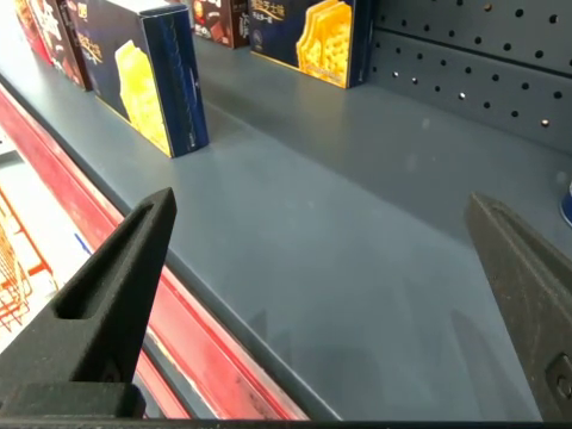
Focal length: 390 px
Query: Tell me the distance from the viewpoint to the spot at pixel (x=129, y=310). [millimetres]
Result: Approximately 90 mm.
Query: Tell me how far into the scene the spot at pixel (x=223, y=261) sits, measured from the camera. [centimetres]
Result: Approximately 23.9 cm.
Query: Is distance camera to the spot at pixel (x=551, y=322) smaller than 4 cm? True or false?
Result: False.
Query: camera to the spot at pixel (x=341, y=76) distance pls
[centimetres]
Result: Approximately 43.6 cm.
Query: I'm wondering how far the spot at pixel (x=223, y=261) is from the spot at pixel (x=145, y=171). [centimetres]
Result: Approximately 11.9 cm.
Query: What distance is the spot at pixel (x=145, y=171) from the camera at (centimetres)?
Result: Approximately 31.0 cm.
